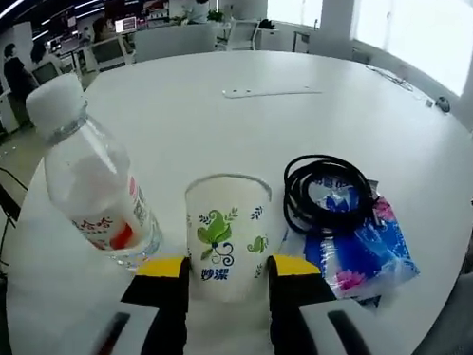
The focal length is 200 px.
I'd like the distance from the camera to the broad white cap. No need to be exact.
65 millimeters.

Which lies at the greater depth: the bottle or the paper cup?
The paper cup.

How far should the jaws open to grab the paper cup? No need to be exact.
49 millimeters.

